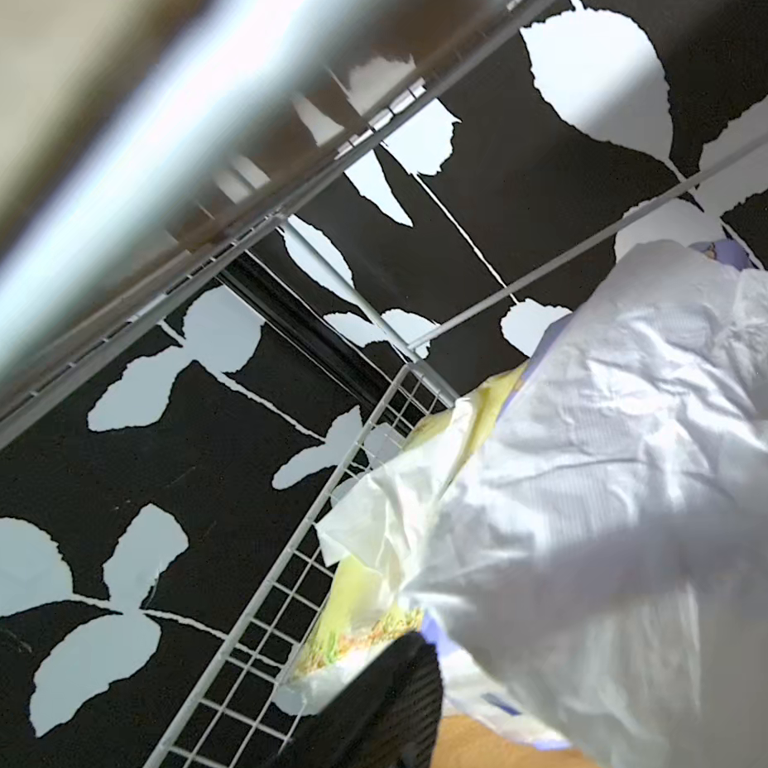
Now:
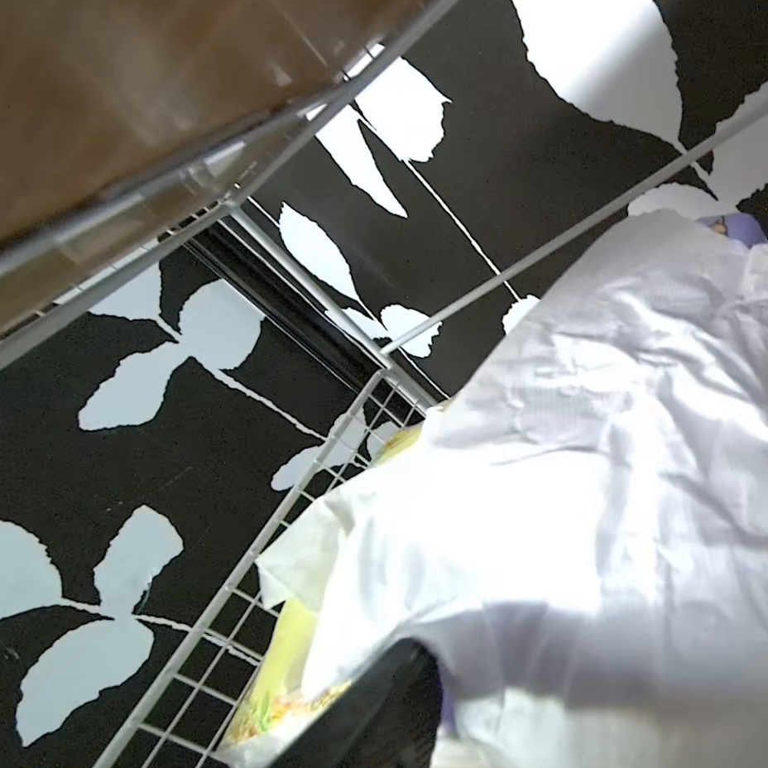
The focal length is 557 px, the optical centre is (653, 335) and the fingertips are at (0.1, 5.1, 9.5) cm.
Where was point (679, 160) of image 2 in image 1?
[676, 188]
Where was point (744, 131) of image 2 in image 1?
[733, 164]
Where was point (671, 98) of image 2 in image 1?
[664, 122]
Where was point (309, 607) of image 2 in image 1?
[366, 564]
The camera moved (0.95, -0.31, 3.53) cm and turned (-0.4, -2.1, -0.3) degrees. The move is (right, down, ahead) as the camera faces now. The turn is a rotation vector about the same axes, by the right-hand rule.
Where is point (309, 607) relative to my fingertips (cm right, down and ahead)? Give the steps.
Same point in image 1: (366, 564)
Lens distortion: small
Corrected for the turn = (366, 564) rotated by (0.4, 2.1, 0.3) degrees = (391, 554)
Disparity in x = 391 - 309 = 82 px
Pixels from centre = 391 - 653 = -262 px
Depth = (focal length · move right - pixels from centre · move ahead) / disparity = (557 · 0.95 - (-262) · 3.53) / 82 = (529.15 - (-924.86)) / 82 = 1454.01 / 82 = 17.7 cm
Right of the camera ≈ -11.0 cm
Down from the camera ≈ 8.0 cm
Offset = (right, down, depth) - fingertips = (-11.0, 8.0, 17.7) - (0.1, 5.1, 9.5) = (-11.1, 2.9, 8.2) cm
Between the fingers? no
